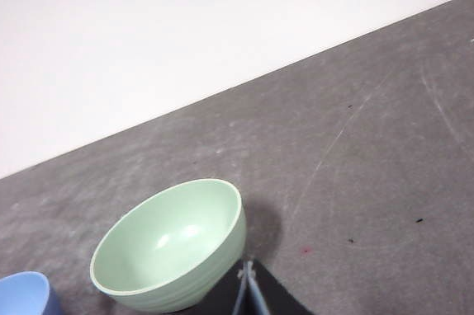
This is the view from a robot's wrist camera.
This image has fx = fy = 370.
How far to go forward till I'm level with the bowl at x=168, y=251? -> 219 mm
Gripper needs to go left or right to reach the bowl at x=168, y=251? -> Left
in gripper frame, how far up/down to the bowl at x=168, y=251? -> Down: 111 mm
